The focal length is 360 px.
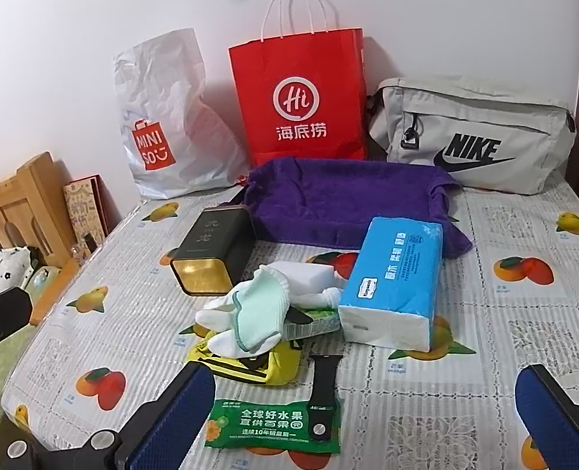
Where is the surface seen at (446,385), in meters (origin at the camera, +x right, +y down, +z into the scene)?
(0.140, 0.139, 0.284)

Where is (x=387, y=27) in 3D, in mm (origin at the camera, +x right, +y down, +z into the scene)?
(172, -423, 608)

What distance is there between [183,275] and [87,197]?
0.731m

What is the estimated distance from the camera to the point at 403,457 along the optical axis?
0.782ft

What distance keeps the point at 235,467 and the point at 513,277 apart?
0.382 metres

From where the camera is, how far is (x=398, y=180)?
598 mm

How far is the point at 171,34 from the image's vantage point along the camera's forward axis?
0.536 meters

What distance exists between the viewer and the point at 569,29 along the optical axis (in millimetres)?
482

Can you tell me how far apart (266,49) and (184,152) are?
0.777 feet

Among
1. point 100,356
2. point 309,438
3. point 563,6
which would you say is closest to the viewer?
point 309,438

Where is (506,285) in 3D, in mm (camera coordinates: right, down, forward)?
(259, 59, 367)

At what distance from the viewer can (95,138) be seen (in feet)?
2.949

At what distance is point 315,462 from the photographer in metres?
0.254

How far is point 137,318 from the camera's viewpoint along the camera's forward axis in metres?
0.453

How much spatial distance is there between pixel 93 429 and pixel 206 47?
2.416 ft

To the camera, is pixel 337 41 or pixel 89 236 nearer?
pixel 337 41

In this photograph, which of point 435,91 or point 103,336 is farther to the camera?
point 435,91

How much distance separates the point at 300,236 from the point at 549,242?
0.366 metres

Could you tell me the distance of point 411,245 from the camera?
371 millimetres

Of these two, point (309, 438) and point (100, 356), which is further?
point (100, 356)

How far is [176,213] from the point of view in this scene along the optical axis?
0.677 m

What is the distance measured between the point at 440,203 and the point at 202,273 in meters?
0.344

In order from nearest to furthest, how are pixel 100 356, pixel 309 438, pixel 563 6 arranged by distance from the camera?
1. pixel 309 438
2. pixel 100 356
3. pixel 563 6
